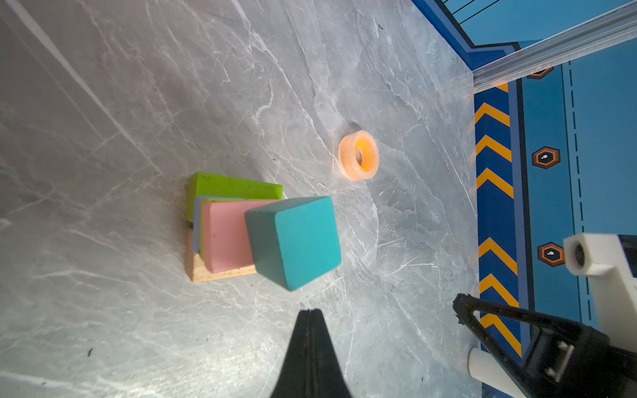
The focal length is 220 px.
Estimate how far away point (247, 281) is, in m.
0.182
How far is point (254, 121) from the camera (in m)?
0.193
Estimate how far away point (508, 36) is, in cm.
48.7
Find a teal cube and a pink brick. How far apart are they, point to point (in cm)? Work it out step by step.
Teal cube: pixel (297, 241), depth ~ 8.8 cm
Pink brick: pixel (224, 237), depth ~ 10.0 cm
Difference in the image plane ~ 3.3 cm
Depth difference = 10.0 - 8.8 = 1.2 cm
Distance = sqrt(difference in the image plane**2 + depth difference**2) = sqrt(3.3**2 + 1.2**2) = 3.5 cm
